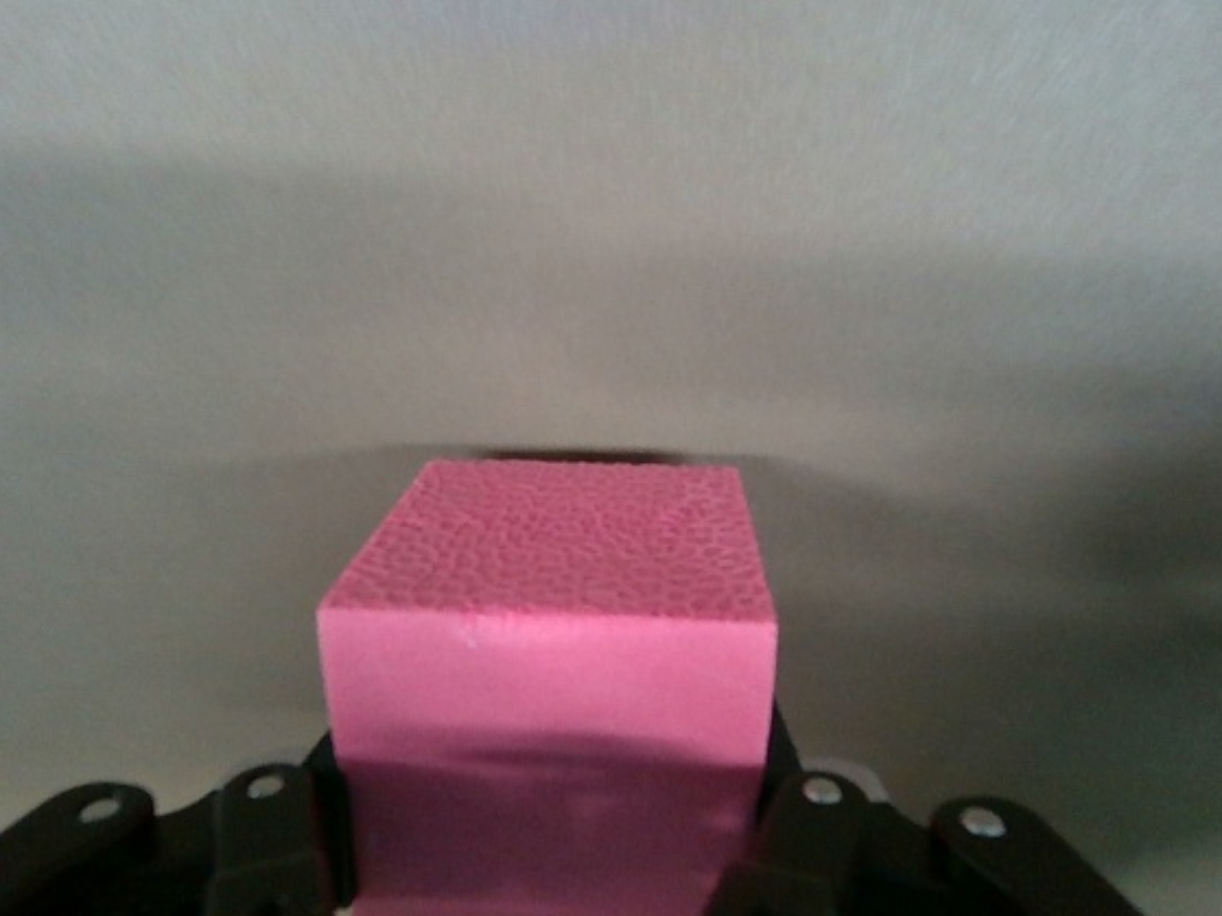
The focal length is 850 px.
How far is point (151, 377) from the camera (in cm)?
17.2
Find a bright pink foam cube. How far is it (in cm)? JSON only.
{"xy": [551, 632], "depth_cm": 10.9}
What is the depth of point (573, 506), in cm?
14.1
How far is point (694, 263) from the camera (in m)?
0.166
